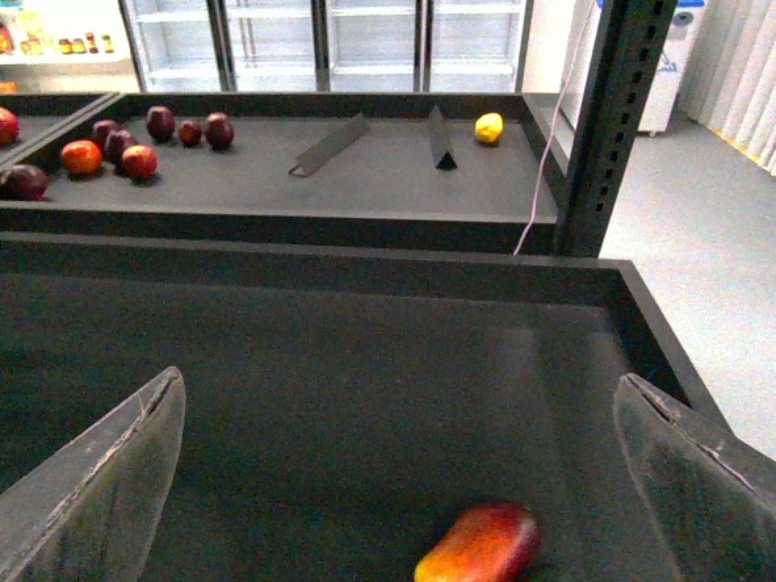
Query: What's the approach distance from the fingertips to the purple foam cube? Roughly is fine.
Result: Not in the image.
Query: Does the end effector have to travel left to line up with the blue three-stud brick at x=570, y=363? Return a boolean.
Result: No blue three-stud brick in view.
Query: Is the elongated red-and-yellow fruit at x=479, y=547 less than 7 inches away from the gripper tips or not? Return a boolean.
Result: False
